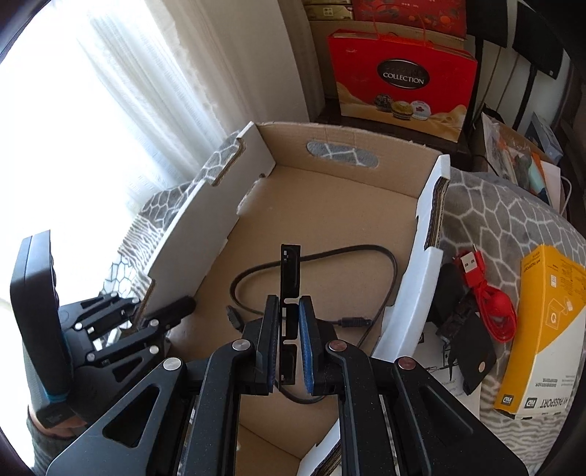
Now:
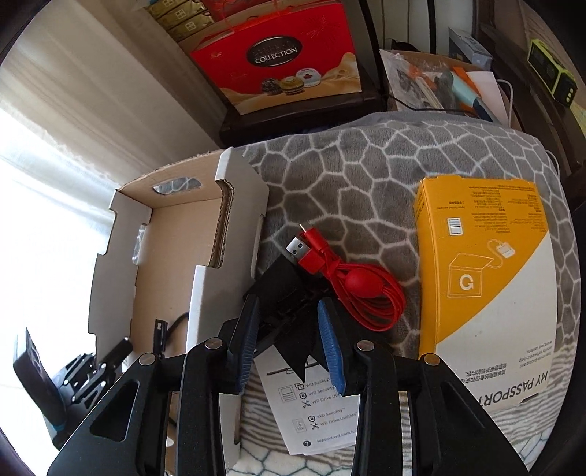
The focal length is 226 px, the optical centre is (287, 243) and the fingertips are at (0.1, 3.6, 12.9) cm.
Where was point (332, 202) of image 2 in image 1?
[476, 235]
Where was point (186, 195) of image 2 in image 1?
[342, 168]
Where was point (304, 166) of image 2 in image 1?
[458, 196]
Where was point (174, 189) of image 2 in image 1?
[332, 154]
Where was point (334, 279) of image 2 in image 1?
[480, 296]
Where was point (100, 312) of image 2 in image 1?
[174, 255]
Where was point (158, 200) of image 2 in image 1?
[295, 158]
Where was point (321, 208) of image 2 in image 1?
[468, 236]
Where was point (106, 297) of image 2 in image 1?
[189, 240]
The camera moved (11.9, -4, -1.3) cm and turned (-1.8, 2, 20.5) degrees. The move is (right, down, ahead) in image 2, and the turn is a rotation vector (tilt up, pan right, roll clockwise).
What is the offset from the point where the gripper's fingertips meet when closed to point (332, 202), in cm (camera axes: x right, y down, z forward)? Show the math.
Match in image 1: (476, 235)
Lens distortion: too large to triangulate
Estimated depth ≈ 17.1 cm
Right of the camera = (x - centre x) × depth / focal length = (332 - 287) × 17.1 / 226 = 3.4 cm
Down from the camera = (y - centre y) × depth / focal length = (202 - 243) × 17.1 / 226 = -3.1 cm
From the fingertips = (right, down, depth) - fingertips = (3.4, -3.1, 17.1) - (0.1, 3.6, 12.9) = (3.3, -6.7, 4.2) cm
Between the fingers? no
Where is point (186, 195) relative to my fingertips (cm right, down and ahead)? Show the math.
Match in image 1: (342, 168)
Lens distortion: too large to triangulate
Estimated depth ≈ 21.0 cm
Right of the camera ≈ -10.2 cm
Down from the camera ≈ -4.8 cm
From the fingertips = (right, down, depth) - fingertips = (-10.2, -4.8, 21.0) - (0.1, 3.6, 12.9) = (-10.3, -8.4, 8.1) cm
Between the fingers? no
